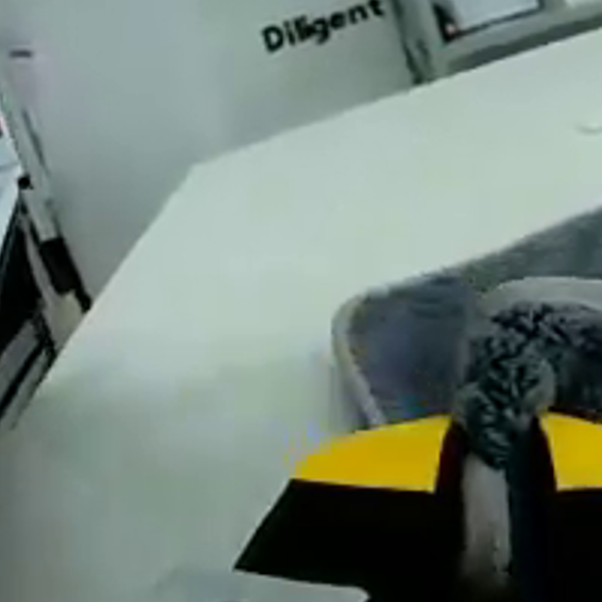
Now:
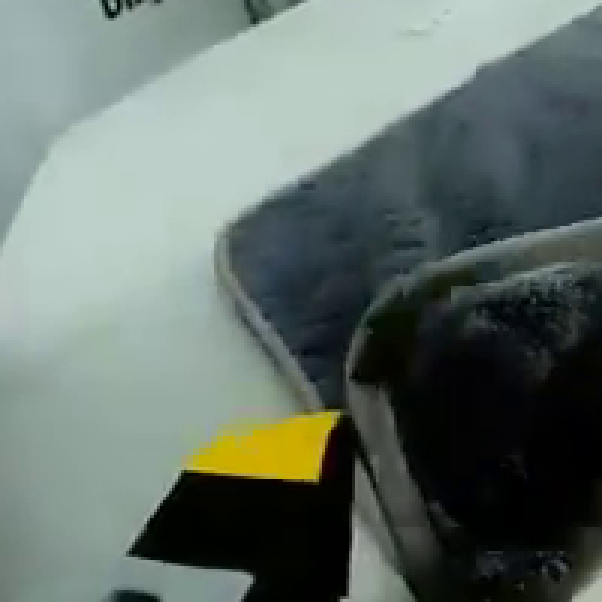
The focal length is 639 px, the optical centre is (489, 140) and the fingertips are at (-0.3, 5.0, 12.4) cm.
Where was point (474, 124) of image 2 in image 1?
out of view
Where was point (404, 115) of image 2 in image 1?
[566, 220]
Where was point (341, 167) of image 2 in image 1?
[489, 265]
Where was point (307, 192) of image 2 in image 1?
[444, 288]
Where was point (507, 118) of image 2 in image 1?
out of view
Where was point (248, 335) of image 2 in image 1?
[355, 416]
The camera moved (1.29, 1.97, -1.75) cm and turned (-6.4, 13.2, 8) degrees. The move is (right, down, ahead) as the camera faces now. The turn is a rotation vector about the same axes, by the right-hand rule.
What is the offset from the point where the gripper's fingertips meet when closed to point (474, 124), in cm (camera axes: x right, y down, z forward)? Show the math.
Match in image 1: out of view, so can't triangulate
Estimated depth ~ 32.9 cm
Right of the camera = (x - centre x) * depth / focal length = (474 - 489) * 32.9 / 639 = -0.8 cm
Down from the camera = (y - centre y) * depth / focal length = (124 - 140) * 32.9 / 639 = -0.8 cm
Offset = (right, down, depth) - fingertips = (-0.8, -0.8, 32.9) - (-0.3, 5.0, 12.4) = (-0.5, -5.8, 20.5) cm
Would the fingertips close on that exact spot? no
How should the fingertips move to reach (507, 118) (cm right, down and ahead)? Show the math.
Match in image 1: out of view, so can't triangulate
Estimated depth ~ 32.1 cm
Right of the camera = (x - centre x) * depth / focal length = (507 - 489) * 32.1 / 639 = 0.9 cm
Down from the camera = (y - centre y) * depth / focal length = (118 - 140) * 32.1 / 639 = -1.1 cm
Offset = (right, down, depth) - fingertips = (0.9, -1.1, 32.1) - (-0.3, 5.0, 12.4) = (1.2, -6.1, 19.7) cm
Would the fingertips close on that exact spot? no
